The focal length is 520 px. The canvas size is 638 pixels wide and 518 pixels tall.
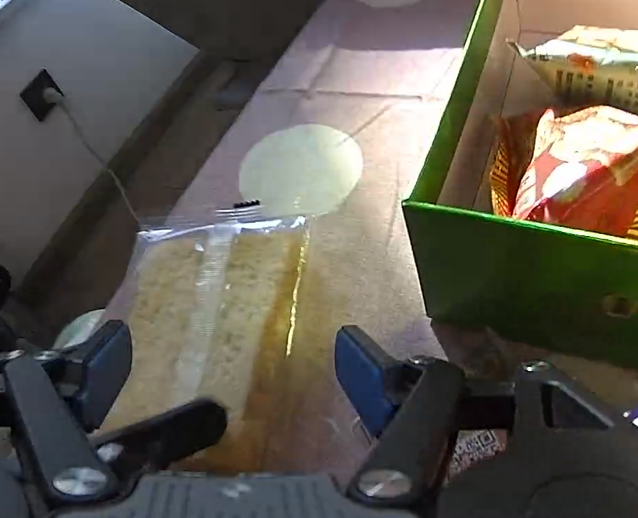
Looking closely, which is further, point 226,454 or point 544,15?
point 544,15

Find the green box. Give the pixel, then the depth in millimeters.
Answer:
(577, 276), 133 millimeters

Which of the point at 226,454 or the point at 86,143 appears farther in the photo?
the point at 86,143

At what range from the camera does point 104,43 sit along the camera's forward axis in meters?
1.003

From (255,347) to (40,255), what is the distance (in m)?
0.954

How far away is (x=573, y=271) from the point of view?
133 millimetres

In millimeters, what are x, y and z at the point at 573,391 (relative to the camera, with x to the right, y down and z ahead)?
(46, 24, 82)

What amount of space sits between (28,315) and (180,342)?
2.648ft

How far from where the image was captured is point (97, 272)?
3.229 feet

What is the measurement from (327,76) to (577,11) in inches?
6.31

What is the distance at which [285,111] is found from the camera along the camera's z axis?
29.8 cm

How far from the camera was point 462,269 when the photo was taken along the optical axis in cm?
15.7

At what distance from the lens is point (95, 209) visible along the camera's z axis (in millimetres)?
1055

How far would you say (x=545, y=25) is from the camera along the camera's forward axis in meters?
0.264

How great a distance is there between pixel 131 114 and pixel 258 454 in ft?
3.627

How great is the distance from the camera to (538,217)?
0.468ft

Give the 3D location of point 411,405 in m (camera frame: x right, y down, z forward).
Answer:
(0.015, 0.024, 0.080)

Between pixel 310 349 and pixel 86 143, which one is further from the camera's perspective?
pixel 86 143
